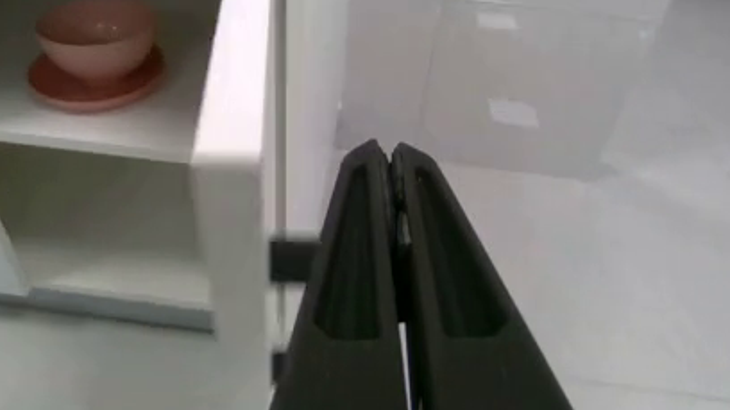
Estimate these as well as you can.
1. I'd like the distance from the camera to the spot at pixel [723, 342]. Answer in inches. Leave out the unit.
40.2
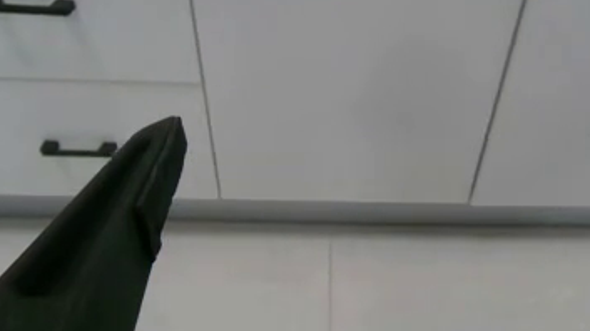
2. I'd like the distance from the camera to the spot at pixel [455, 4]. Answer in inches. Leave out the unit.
24.4
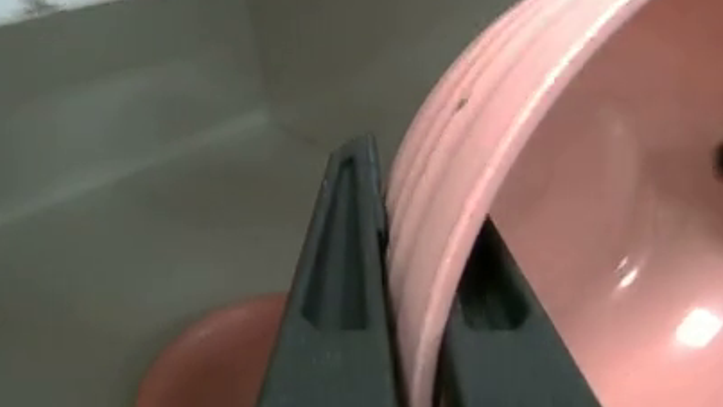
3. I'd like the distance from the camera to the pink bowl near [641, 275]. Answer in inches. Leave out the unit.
6.8
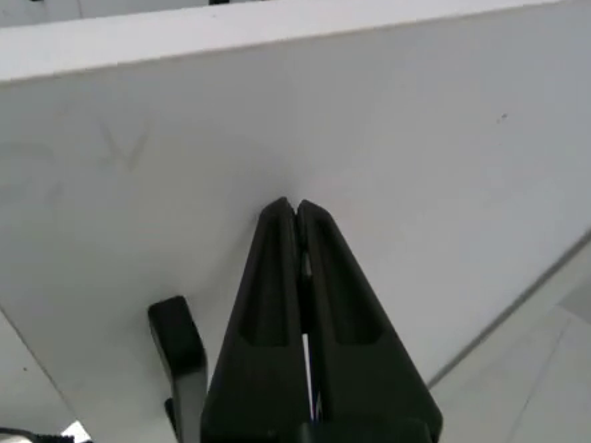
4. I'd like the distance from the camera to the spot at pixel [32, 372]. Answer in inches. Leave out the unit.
29.0
